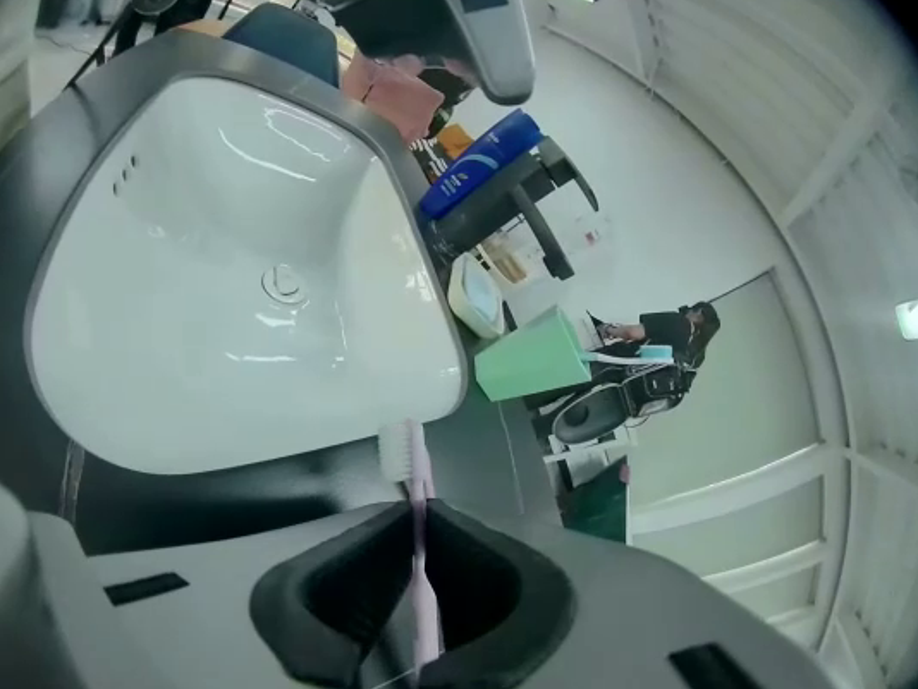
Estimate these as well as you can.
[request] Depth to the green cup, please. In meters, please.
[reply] From the lens, the green cup is about 0.20 m away.
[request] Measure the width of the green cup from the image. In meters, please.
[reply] A grasp on the green cup requires a jaw opening of about 0.06 m.
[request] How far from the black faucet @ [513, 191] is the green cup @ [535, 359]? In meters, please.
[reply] Between the green cup @ [535, 359] and the black faucet @ [513, 191], the distance is 0.19 m.
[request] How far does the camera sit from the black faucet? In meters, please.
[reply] The camera sees the black faucet at a depth of 0.24 m.
